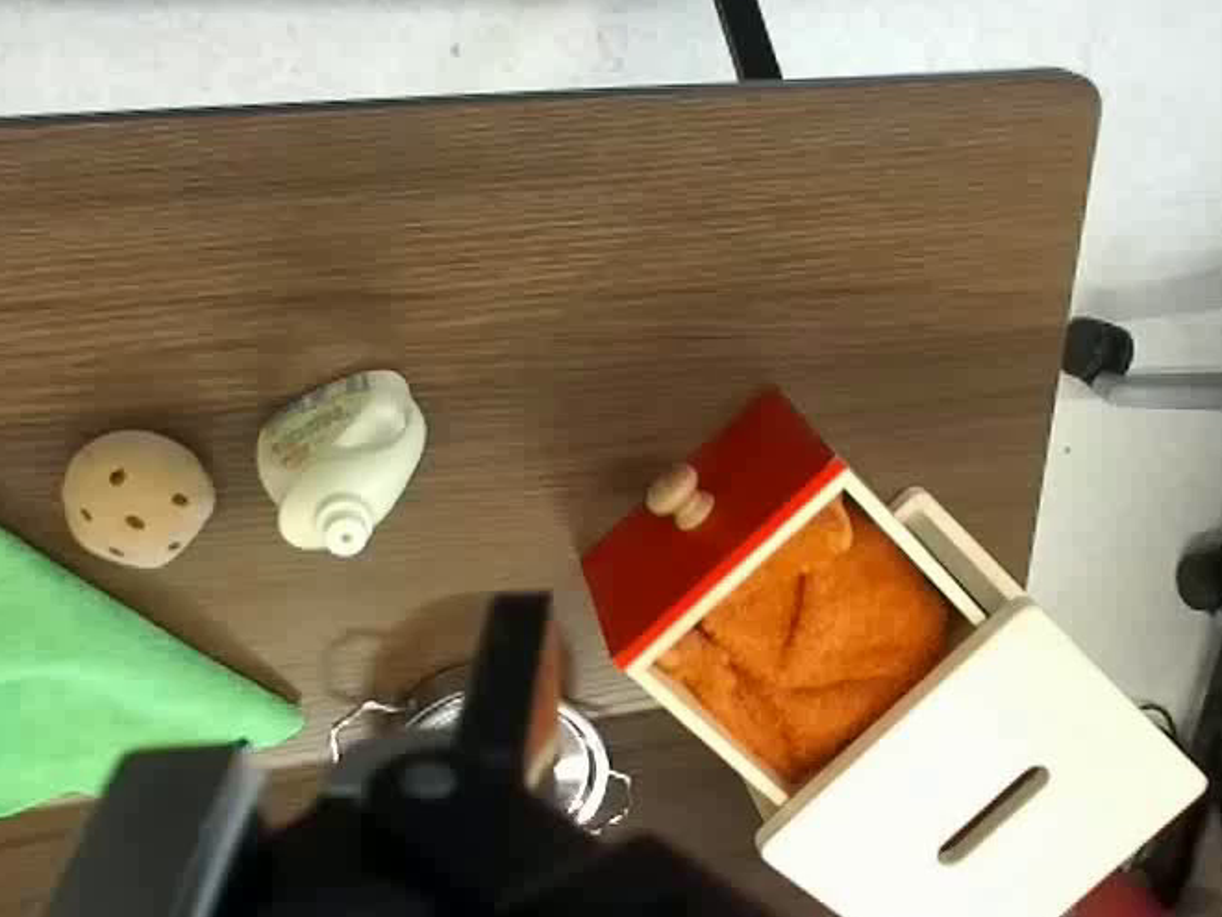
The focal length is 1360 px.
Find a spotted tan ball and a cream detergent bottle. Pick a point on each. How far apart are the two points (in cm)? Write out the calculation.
Spotted tan ball: at (141, 501), depth ≈ 48.7 cm
Cream detergent bottle: at (345, 458), depth ≈ 47.7 cm
Difference in the image plane ≈ 7.7 cm
Depth difference = 48.7 - 47.7 = 1.0 cm
Straight-line distance = √(difference in the image plane² + depth difference²) = √(7.7² + 1.0²) = 7.8 cm
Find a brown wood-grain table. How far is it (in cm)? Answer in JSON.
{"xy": [628, 228], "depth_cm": 52.4}
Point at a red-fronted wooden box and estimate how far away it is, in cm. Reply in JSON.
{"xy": [961, 747], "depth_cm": 52.1}
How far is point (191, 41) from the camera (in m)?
1.106
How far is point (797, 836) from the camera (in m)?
0.532
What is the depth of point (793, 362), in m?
0.569
